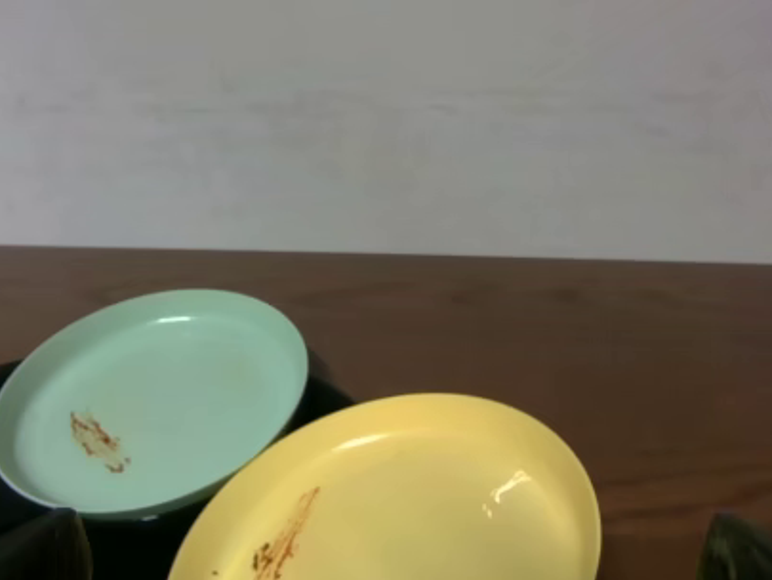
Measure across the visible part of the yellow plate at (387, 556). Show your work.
Physical size ≈ 18.4 cm
Edge pixels: (185, 540), (599, 540)
Size in the image = 599 - 185 = 414 px
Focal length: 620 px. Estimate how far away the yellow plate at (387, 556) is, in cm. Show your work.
Distance from the camera = focal length * physical size / size in the image = 620 * 18.4 / 414 = 27.6 cm
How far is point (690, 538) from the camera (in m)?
0.30
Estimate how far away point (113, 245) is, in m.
0.64
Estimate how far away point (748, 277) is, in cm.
53.9
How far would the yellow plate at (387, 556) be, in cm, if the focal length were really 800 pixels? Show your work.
Distance from the camera = focal length * physical size / size in the image = 800 * 18.4 / 414 = 35.6 cm
